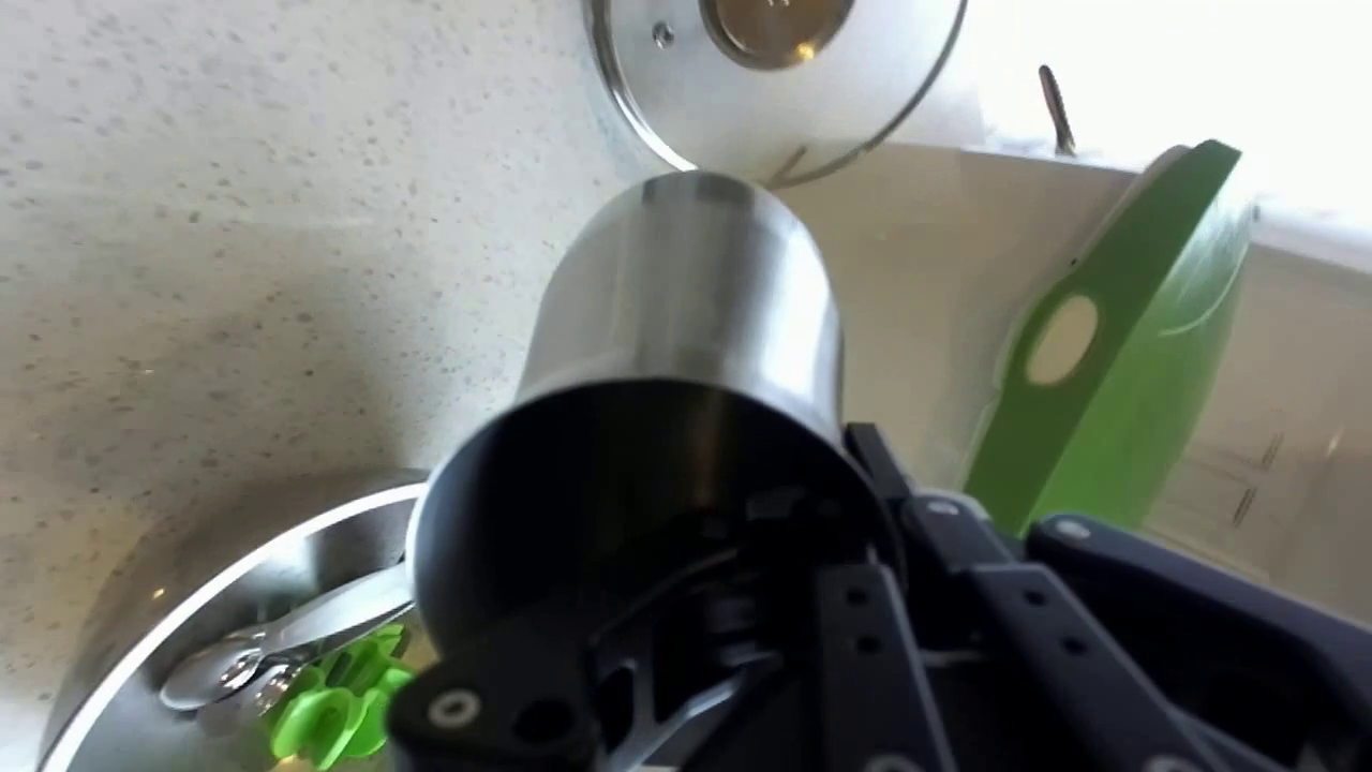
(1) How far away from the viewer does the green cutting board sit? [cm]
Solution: The camera is 32.1 cm from the green cutting board.
